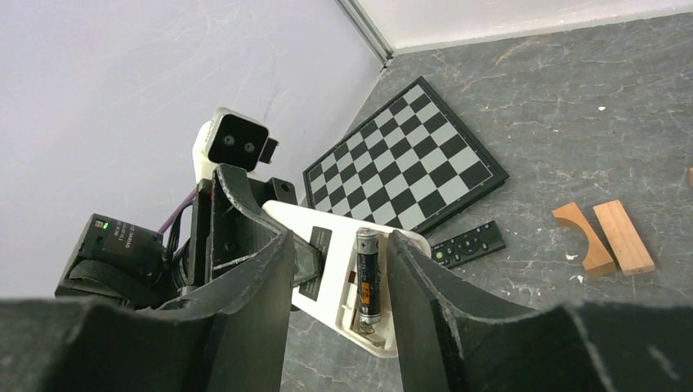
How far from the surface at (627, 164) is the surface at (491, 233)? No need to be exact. ~16cm
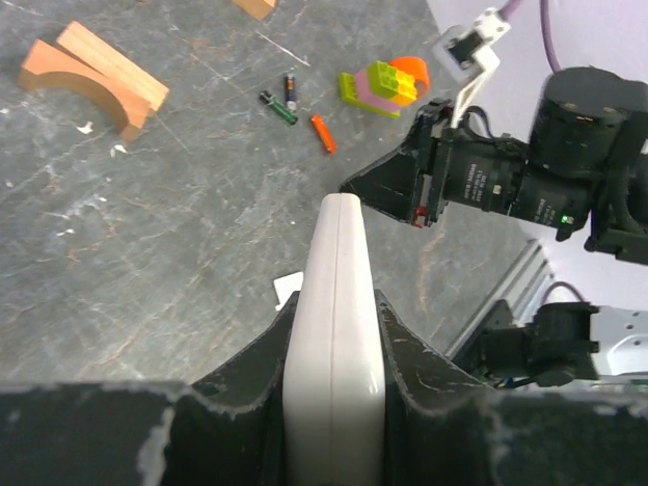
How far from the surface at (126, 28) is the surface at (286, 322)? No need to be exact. ~34cm
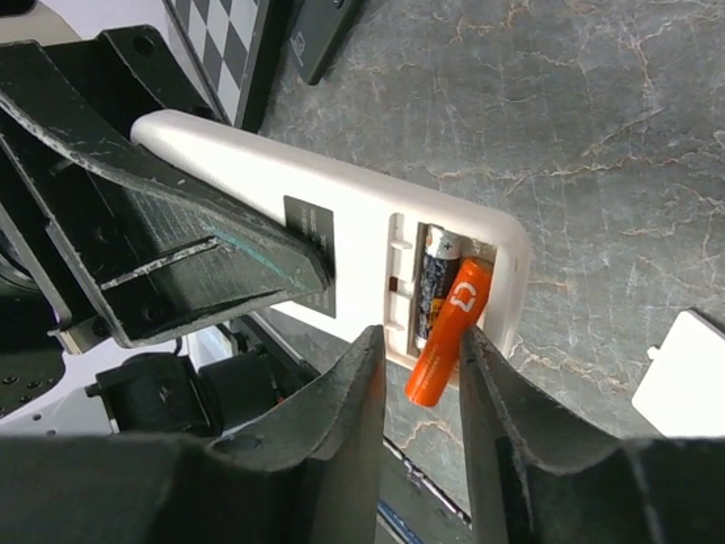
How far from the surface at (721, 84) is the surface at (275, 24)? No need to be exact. ~29cm
